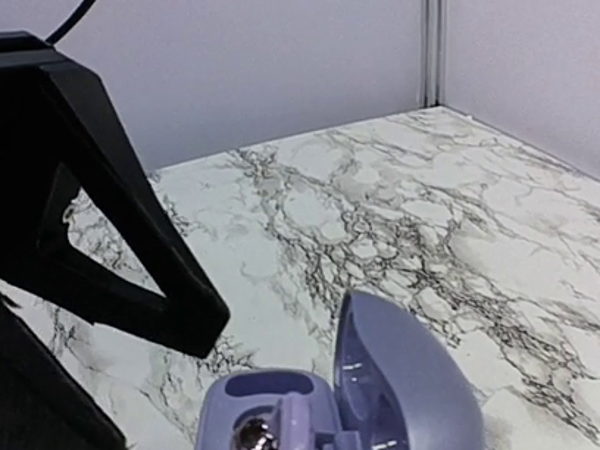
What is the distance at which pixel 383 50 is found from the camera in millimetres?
793

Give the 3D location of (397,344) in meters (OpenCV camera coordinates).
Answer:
(0.016, 0.019, 0.080)

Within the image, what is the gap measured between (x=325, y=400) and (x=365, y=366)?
19 millimetres

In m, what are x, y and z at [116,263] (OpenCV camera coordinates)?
(-0.170, 0.035, 0.451)

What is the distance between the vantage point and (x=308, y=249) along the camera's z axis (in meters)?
0.456

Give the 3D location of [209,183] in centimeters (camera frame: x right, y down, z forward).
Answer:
(-10.5, -4.9, 58.7)

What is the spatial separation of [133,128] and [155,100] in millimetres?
49

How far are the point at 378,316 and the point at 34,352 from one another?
5.9 centimetres

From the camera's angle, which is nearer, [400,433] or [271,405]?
[400,433]

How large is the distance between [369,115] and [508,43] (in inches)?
10.28

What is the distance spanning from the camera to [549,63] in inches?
24.42

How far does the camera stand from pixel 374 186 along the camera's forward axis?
559 millimetres

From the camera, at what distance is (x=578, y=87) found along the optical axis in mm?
588

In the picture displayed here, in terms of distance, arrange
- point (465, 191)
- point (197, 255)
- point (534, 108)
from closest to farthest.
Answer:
point (197, 255) < point (465, 191) < point (534, 108)

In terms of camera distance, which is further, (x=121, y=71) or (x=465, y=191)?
(x=121, y=71)

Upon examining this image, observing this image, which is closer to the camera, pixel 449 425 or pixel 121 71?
pixel 449 425

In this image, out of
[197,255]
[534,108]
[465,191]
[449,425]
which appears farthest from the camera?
[534,108]

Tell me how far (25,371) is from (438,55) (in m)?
0.864

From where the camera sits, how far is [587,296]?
376 millimetres

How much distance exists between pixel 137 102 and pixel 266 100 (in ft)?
0.629

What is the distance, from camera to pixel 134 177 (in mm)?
115

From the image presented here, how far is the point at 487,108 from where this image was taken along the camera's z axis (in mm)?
758

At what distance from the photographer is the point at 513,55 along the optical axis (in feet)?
2.215
